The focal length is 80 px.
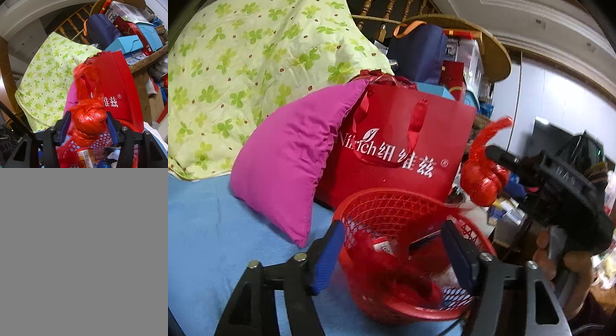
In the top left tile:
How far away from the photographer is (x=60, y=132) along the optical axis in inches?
2.81

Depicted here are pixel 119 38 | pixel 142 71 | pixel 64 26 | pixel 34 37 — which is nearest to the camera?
pixel 119 38

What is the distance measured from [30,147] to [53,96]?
1.119 meters

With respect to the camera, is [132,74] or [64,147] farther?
[132,74]

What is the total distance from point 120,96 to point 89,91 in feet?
0.626

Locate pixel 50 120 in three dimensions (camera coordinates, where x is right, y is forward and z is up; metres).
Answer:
(-0.439, 0.904, -0.453)

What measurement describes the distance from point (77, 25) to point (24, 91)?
1613mm

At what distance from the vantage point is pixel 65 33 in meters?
1.287

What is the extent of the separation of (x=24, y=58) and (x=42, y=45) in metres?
2.315

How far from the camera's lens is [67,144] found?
0.216 meters

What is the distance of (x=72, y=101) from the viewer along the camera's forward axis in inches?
16.02

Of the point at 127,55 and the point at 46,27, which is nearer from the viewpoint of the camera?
the point at 127,55

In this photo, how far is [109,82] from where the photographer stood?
24.8 cm

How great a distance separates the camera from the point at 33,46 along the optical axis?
100.08 inches

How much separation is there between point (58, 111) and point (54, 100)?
17.0 cm

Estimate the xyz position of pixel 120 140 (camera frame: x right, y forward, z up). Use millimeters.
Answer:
(34, 57, -52)

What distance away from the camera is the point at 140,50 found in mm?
475

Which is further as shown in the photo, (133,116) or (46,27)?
(46,27)

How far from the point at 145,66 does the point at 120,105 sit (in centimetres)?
42.9

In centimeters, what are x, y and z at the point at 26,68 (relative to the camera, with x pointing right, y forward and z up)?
(-285.1, 328.6, 82.0)

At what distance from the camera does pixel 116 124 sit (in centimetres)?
8.1

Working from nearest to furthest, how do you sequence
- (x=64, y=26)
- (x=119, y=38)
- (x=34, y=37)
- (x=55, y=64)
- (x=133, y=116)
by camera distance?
(x=133, y=116), (x=119, y=38), (x=55, y=64), (x=64, y=26), (x=34, y=37)

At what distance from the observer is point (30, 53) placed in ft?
8.809
